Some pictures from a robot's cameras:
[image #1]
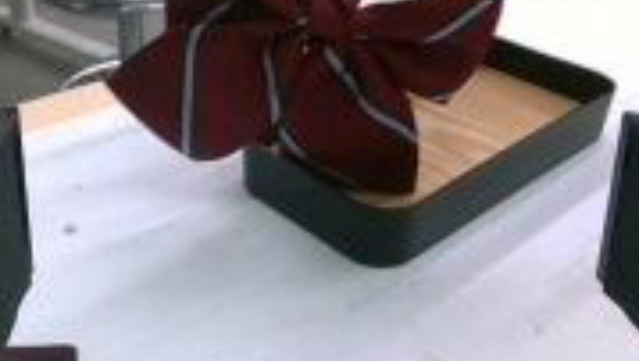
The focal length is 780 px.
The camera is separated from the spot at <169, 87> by 31.0 centimeters.
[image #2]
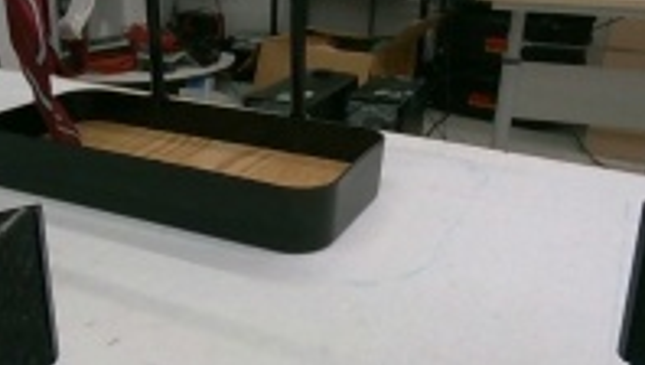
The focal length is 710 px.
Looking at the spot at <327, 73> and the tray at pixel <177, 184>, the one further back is the spot at <327, 73>.
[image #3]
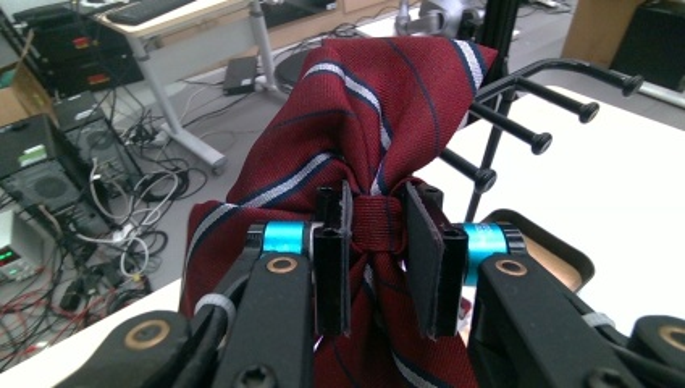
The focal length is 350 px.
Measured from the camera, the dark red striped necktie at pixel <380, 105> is 9.5 centimeters away.
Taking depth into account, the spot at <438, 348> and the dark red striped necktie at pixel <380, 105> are 6.3 centimeters apart.
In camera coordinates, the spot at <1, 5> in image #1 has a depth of 218.0 centimeters.
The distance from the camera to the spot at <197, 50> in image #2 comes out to 301.2 centimeters.
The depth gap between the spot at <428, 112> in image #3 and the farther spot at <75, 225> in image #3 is 113.2 centimeters.
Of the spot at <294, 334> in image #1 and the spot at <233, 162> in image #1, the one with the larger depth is the spot at <233, 162> in image #1.
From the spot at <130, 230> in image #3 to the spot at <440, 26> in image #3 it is 201.1 centimeters.
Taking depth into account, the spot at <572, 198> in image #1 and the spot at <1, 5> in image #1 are 215.4 centimeters apart.
